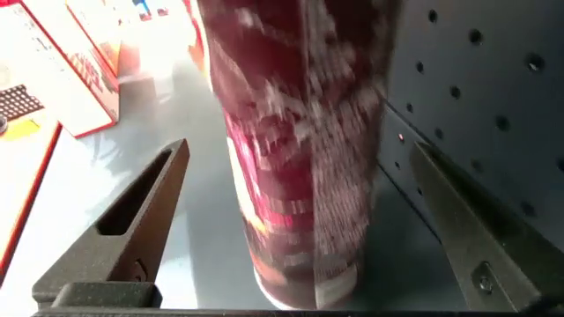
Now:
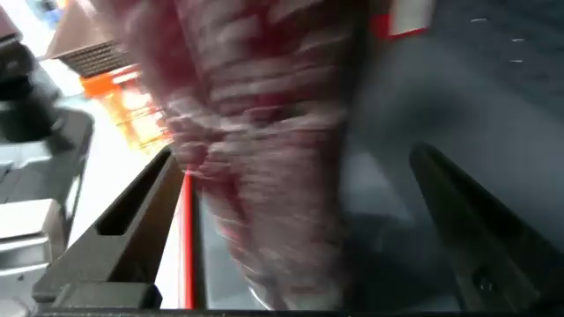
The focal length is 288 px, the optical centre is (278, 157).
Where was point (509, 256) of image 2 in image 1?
on the gripper
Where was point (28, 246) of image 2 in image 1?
out of view
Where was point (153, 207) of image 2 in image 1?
on the gripper
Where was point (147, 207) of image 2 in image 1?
on the gripper
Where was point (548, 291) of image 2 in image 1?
on the gripper
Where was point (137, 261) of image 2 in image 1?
on the gripper
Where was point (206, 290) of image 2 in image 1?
out of view
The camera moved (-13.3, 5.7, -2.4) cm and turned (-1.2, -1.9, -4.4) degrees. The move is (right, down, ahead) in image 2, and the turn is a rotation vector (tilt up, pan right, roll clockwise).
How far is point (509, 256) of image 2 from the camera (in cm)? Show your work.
Match in image 1: it moves with the camera, so can't triangulate
Depth ≈ 6.9 cm
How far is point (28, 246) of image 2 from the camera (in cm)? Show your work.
Match in image 1: out of view, so can't triangulate
Depth ≈ 33.6 cm
